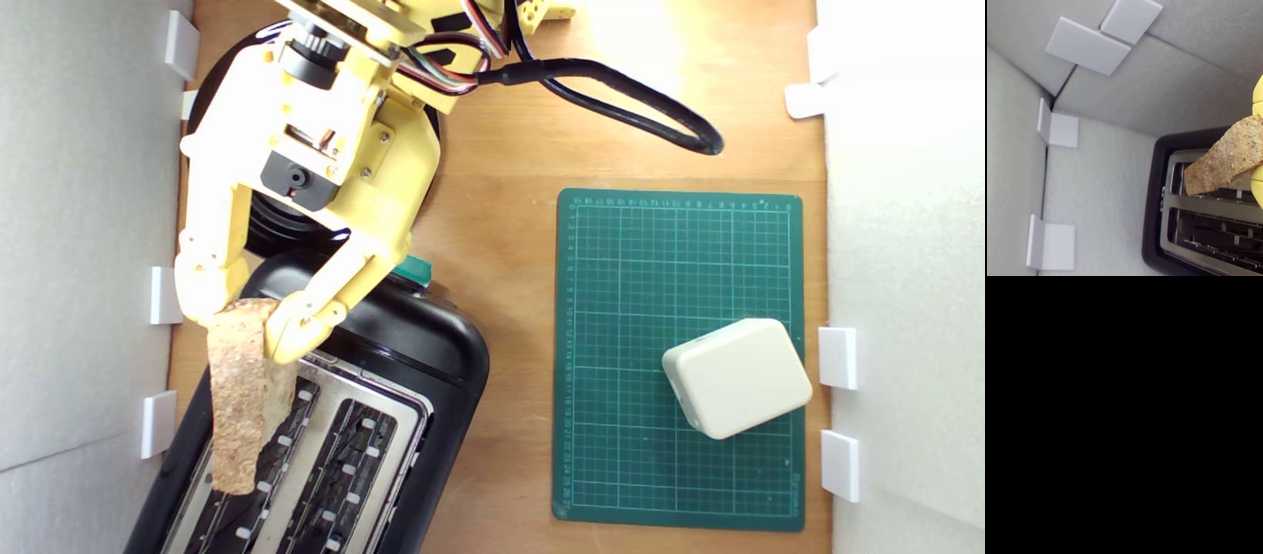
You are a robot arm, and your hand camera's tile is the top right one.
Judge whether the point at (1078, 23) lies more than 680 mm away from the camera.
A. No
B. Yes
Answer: A
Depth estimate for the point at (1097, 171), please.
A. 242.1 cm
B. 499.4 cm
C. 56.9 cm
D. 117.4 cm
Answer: C
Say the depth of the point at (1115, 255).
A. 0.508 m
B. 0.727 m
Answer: A
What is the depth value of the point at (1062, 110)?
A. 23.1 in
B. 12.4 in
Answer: A
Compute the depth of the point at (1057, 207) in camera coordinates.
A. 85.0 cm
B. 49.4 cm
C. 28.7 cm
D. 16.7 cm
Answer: B
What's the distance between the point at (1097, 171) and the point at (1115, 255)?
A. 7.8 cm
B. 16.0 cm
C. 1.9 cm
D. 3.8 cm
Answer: B
